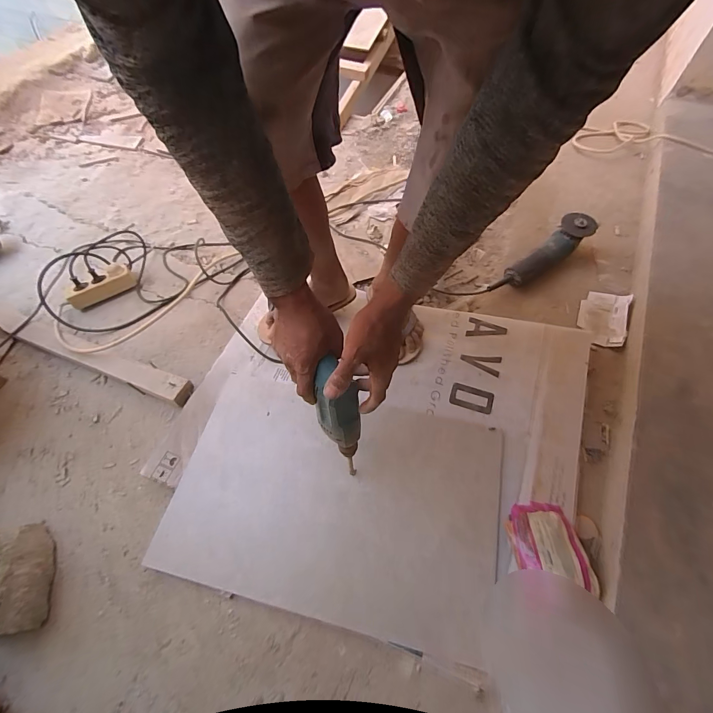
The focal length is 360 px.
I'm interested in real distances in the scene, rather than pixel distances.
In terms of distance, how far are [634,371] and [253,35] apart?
841mm

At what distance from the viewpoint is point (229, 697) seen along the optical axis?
0.549 m

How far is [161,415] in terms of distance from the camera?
0.790 m

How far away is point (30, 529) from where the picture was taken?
0.640 meters

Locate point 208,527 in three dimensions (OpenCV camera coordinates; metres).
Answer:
(-0.268, 0.311, 0.655)

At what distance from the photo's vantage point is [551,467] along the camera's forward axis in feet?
2.258

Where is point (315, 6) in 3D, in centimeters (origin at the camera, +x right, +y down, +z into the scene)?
(-4.4, -37.1, 38.3)

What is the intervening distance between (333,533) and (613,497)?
496 millimetres

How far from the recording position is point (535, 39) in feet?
0.828

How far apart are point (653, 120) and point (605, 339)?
909 mm

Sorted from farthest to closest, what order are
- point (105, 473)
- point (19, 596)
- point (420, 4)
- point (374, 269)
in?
point (374, 269) → point (105, 473) → point (19, 596) → point (420, 4)

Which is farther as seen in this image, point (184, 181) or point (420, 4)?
point (184, 181)

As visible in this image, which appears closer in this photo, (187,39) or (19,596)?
(187,39)

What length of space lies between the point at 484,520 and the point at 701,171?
3.831 ft

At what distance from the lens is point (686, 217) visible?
2.957 feet

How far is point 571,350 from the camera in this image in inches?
31.10

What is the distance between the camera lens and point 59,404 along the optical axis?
808 millimetres

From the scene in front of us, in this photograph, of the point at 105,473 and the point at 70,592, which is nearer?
the point at 70,592

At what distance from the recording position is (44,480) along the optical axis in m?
0.731

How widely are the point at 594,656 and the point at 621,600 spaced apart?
8.7cm

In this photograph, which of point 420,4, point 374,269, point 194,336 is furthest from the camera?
point 374,269

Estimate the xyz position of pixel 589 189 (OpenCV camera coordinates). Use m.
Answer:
(0.718, -0.515, 1.114)

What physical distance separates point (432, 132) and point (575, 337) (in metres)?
0.577
